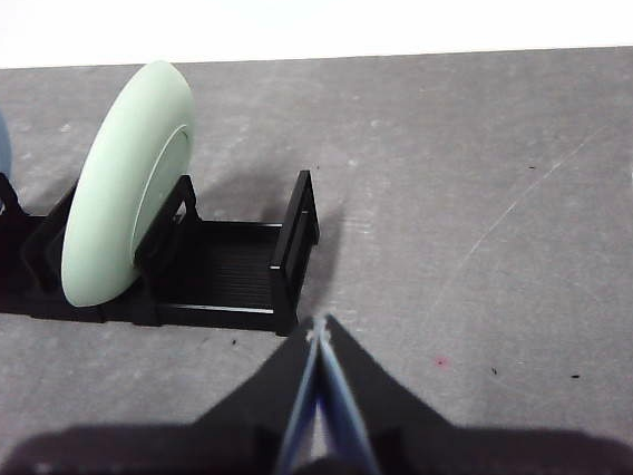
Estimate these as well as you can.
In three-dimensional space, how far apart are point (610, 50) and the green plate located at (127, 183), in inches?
26.5 inches.
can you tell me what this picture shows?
a gripper points toward a black rack on a scuffed grey surface, with a pale green plate standing in it and the edge of a bluish one at the left.
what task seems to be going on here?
putting plates in or taking them out
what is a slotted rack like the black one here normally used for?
it's normally used to hold dishes upright so they can dry or be stored.
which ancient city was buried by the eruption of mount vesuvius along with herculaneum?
pompeii
